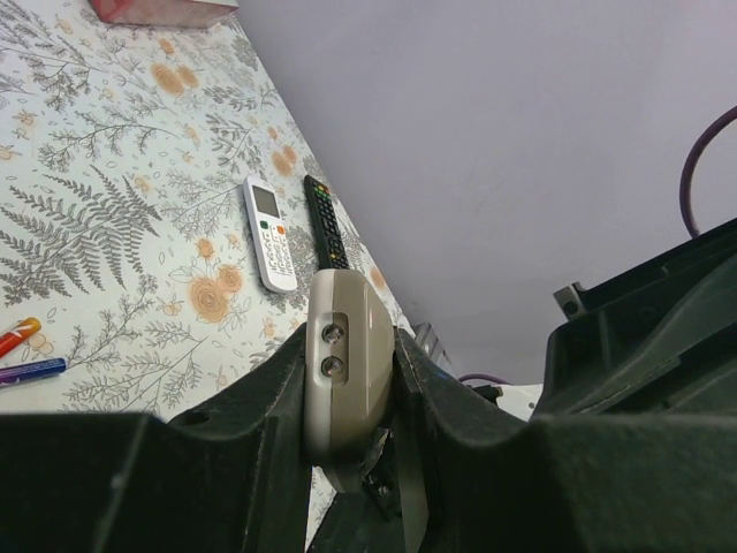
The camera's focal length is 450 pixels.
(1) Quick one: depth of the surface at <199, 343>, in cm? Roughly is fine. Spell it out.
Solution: thirty-nine centimetres
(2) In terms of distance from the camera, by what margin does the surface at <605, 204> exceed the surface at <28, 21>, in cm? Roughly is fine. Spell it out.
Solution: twenty-nine centimetres
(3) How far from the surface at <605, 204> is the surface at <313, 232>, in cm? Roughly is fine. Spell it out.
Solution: forty-three centimetres
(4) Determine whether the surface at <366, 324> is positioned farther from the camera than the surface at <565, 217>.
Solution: no
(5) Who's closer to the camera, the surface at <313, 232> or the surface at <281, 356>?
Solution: the surface at <281, 356>
